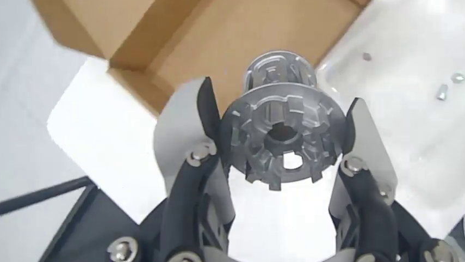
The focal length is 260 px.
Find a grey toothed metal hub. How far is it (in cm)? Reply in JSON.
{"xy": [281, 115], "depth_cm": 11.7}
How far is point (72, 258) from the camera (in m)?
0.63
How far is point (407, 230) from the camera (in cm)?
7.7
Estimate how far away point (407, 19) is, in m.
0.36
